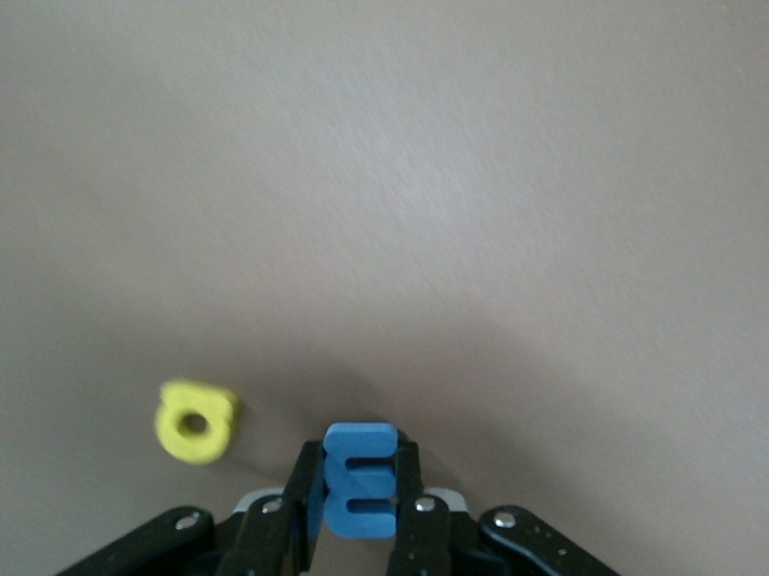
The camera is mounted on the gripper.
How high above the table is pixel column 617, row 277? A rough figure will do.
~0 cm
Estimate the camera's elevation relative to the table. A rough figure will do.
~16 cm
